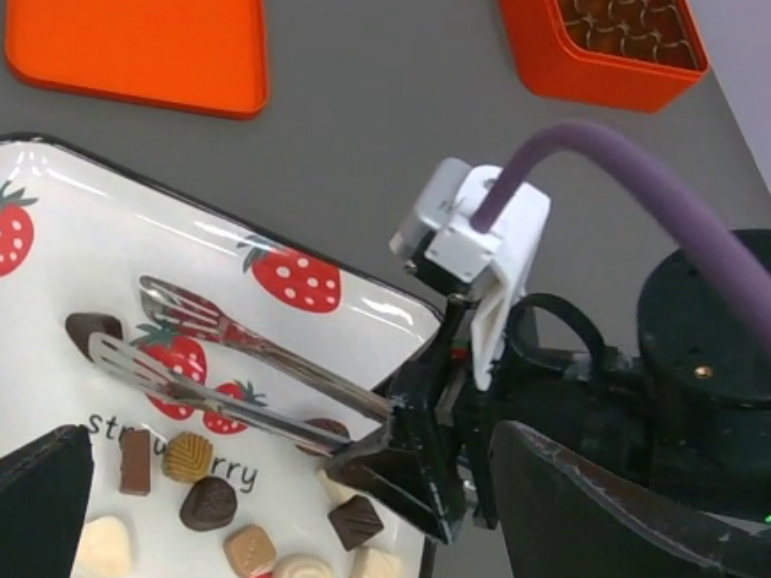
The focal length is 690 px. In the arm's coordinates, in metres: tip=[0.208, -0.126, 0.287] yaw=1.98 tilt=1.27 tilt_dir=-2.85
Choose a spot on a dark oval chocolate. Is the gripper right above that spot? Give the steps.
Dark oval chocolate: pixel (211, 501)
Going straight down, the gripper lands at: (121, 547)
Error right in the image ~ 0.049 m
Error up in the image ~ 0.029 m
Image right, in the arm's axes = (cos(yaw), sin(yaw)) = (cos(1.98), sin(1.98)) = (-0.398, 0.917)
Image up, in the arm's axes = (-sin(yaw), cos(yaw)) = (-0.917, -0.398)
Move = error right * image right + error up * image up = 0.049 * (-0.398, 0.917) + 0.029 * (-0.917, -0.398) = (-0.046, 0.033) m
Goal = tip + move = (0.208, -0.126) + (-0.046, 0.033) = (0.162, -0.093) m
Length of the move = sqrt((-0.046)**2 + 0.033**2) = 0.057 m
Lined up (within 0.02 m)? 0.057 >= 0.02, so no
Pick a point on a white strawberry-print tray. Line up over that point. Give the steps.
White strawberry-print tray: pixel (50, 234)
Going straight down, the gripper lands at: (121, 547)
Error right in the image ~ -0.060 m
Error up in the image ~ 0.186 m
Image right, in the arm's axes = (cos(yaw), sin(yaw)) = (cos(1.98), sin(1.98)) = (-0.398, 0.917)
Image up, in the arm's axes = (-sin(yaw), cos(yaw)) = (-0.917, -0.398)
Move = error right * image right + error up * image up = -0.060 * (-0.398, 0.917) + 0.186 * (-0.917, -0.398) = (-0.147, -0.129) m
Goal = tip + move = (0.208, -0.126) + (-0.147, -0.129) = (0.061, -0.255) m
Length of the move = sqrt((-0.147)**2 + (-0.129)**2) = 0.196 m
Lined up before the move (within 0.02 m)? 0.196 >= 0.02, so no
